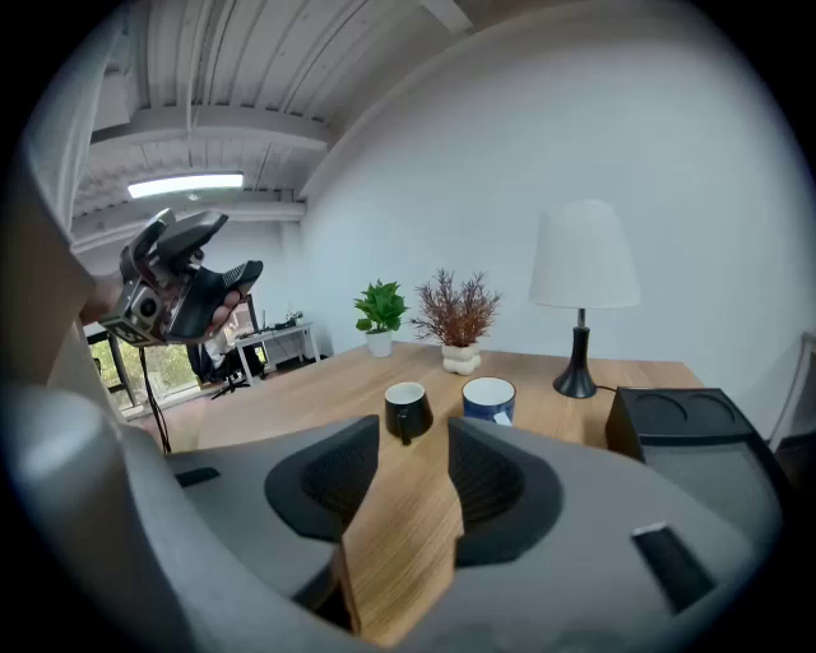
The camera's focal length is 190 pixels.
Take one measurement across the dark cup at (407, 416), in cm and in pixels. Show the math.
Actual size ~ 10.2 cm
Edges: (403, 383), (411, 439)
Size in pixels = sqrt((411 - 403)**2 + (439 - 383)**2) = 57 px
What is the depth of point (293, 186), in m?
2.636
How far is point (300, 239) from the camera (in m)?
2.911
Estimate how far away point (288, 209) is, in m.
2.503
